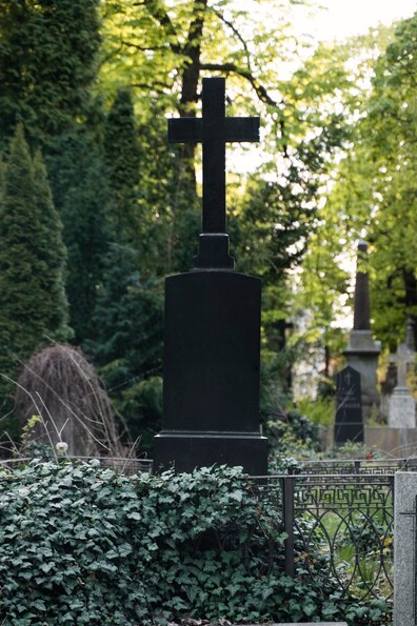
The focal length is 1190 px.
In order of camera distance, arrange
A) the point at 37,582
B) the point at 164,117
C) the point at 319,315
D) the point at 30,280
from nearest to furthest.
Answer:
the point at 37,582 → the point at 30,280 → the point at 164,117 → the point at 319,315

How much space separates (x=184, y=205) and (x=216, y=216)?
10.3m

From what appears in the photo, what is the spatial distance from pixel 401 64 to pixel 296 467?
36.6ft

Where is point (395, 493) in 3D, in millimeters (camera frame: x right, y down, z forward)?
(1110, 1075, 7029)

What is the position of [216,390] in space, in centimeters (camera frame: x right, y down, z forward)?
(6, 55, 838)

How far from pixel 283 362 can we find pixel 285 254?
5331 mm

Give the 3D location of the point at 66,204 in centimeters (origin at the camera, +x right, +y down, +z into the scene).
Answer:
(-216, -166, 1810)

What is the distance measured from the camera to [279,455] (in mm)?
11119

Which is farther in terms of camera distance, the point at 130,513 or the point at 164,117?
the point at 164,117

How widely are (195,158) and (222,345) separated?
14409mm

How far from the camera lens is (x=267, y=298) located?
22.9m

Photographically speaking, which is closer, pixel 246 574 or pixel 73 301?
pixel 246 574

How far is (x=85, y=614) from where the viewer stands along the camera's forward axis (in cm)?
684

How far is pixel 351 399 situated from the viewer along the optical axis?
2055cm

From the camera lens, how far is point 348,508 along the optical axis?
7.65m

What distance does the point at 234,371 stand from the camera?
27.5 feet

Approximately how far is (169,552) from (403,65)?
13217 millimetres

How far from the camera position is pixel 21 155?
15676mm

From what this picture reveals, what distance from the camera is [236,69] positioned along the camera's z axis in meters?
24.0

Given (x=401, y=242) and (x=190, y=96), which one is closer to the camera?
(x=190, y=96)

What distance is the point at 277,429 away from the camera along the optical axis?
681 inches

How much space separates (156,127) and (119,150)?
0.76 m

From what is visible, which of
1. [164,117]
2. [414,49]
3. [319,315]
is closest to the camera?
[414,49]
